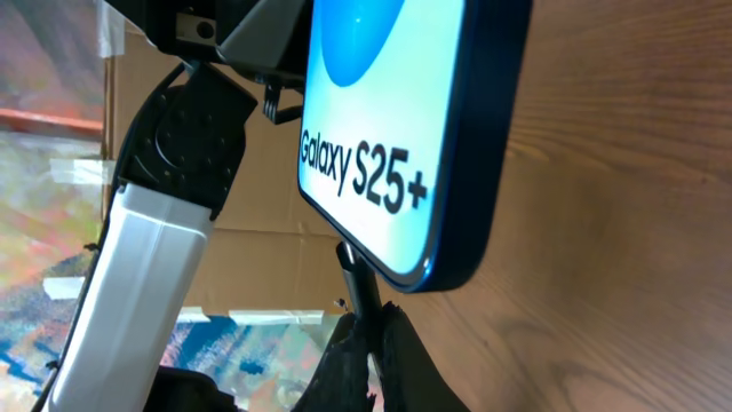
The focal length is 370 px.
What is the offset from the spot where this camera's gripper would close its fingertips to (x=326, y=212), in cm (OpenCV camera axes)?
(-0.8, -3.3, -1.3)

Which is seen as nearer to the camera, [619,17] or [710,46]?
[710,46]

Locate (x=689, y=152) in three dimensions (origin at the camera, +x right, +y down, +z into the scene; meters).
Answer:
(0.258, -0.041, 0.291)

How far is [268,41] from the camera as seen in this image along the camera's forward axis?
116mm

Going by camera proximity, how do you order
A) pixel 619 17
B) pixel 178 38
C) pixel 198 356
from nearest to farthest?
pixel 178 38 → pixel 619 17 → pixel 198 356

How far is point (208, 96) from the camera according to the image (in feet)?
0.66

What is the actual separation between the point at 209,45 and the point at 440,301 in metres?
0.56

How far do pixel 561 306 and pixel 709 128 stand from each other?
0.21 meters

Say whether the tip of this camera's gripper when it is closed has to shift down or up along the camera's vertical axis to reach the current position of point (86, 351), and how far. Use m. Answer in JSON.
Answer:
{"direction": "down", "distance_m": 0.052}

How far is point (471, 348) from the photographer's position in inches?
20.84

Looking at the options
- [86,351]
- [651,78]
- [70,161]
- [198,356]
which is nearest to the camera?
[86,351]

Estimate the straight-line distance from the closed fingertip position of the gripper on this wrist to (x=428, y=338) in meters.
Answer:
0.60

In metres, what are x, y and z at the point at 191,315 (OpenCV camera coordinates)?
(-0.408, 0.264, 0.881)

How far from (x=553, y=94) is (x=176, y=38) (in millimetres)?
416

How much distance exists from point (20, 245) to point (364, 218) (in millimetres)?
1007

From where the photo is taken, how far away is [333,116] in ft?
0.26

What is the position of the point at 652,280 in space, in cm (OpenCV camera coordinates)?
(24.2, 6.4, 30.7)

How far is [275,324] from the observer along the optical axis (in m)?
0.95

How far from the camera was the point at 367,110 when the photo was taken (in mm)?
65

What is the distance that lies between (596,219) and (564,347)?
0.14m

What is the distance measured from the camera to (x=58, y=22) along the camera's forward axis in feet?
2.33

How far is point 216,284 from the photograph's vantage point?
0.88 meters

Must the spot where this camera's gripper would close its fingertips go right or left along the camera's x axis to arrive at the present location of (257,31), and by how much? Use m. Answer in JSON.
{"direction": "left", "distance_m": 0.032}

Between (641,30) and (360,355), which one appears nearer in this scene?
(360,355)

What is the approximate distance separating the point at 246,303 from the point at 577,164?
2.580 ft

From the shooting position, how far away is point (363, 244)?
65mm
